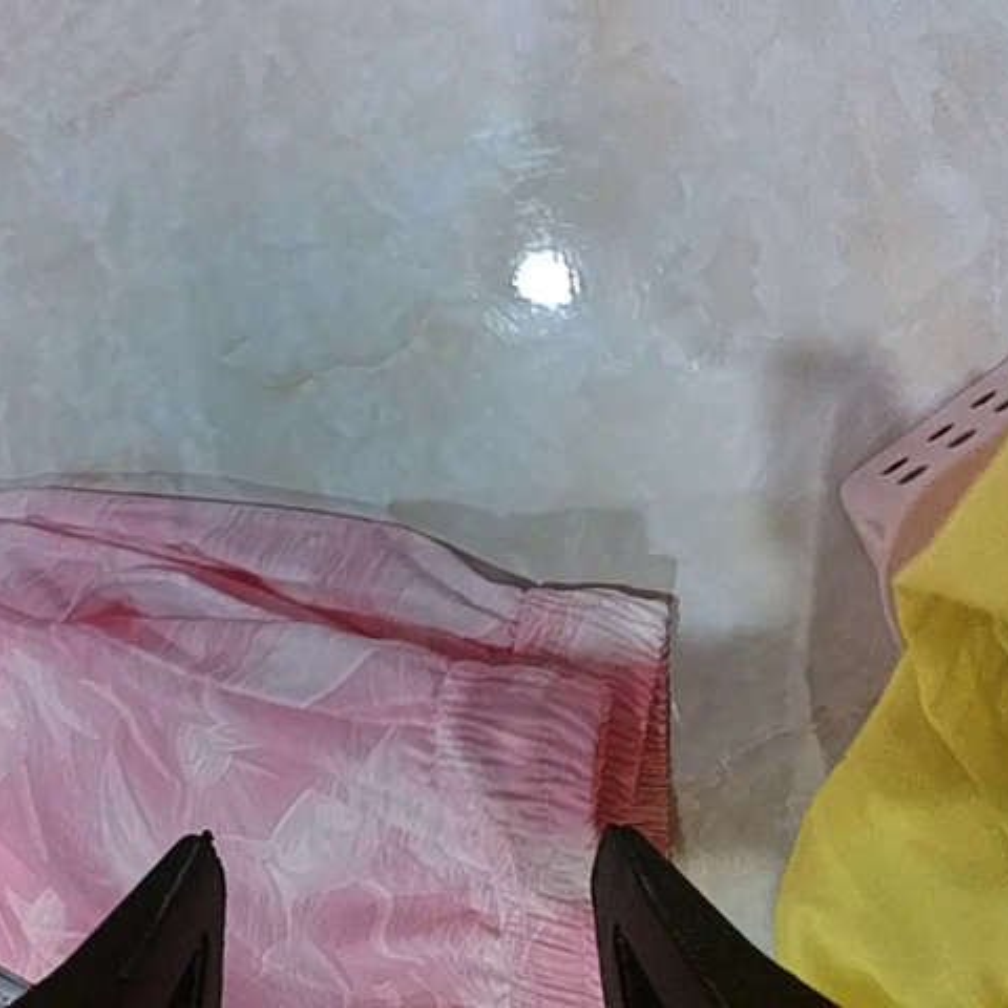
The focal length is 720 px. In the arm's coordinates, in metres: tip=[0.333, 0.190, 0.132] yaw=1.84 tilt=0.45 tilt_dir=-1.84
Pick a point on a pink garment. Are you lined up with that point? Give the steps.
Pink garment: pixel (393, 677)
Spot straight below the gripper: (562, 602)
Gap right in the image ~ -0.044 m
Gap up in the image ~ -0.022 m
Image right, in the arm's axes = (cos(yaw), sin(yaw)) = (cos(1.84), sin(1.84)) = (-0.266, 0.964)
Image up, in the arm's axes = (-sin(yaw), cos(yaw)) = (-0.964, -0.266)
Move = gap right * image right + gap up * image up = -0.044 * (-0.266, 0.964) + (-0.022) * (-0.964, -0.266) = (0.033, -0.037) m
Goal = tip + move = (0.333, 0.190) + (0.033, -0.037) = (0.366, 0.153) m
Length of the move = sqrt(0.033**2 + (-0.037)**2) = 0.050 m
Lined up (within 0.02 m)? 0.050 >= 0.02, so no
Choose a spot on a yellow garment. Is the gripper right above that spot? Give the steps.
Yellow garment: pixel (927, 883)
Spot straight below the gripper: (562, 602)
Gap right in the image ~ 0.086 m
Gap up in the image ~ -0.015 m
Image right, in the arm's axes = (cos(yaw), sin(yaw)) = (cos(1.84), sin(1.84)) = (-0.266, 0.964)
Image up, in the arm's axes = (-sin(yaw), cos(yaw)) = (-0.964, -0.266)
Move = gap right * image right + gap up * image up = 0.086 * (-0.266, 0.964) + (-0.015) * (-0.964, -0.266) = (-0.008, 0.087) m
Goal = tip + move = (0.333, 0.190) + (-0.008, 0.087) = (0.325, 0.277) m
Length of the move = sqrt((-0.008)**2 + 0.087**2) = 0.087 m
Lined up (within 0.02 m)? 0.087 >= 0.02, so no
